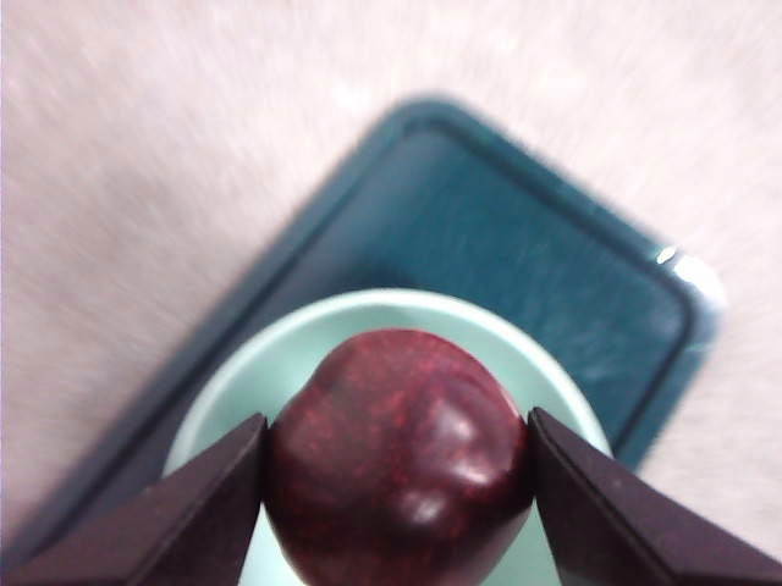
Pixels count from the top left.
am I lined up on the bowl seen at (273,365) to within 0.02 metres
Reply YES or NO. NO
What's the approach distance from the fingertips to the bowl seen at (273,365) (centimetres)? It's 4.3 centimetres.
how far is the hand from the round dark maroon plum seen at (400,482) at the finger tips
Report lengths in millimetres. 21 millimetres from the fingertips.
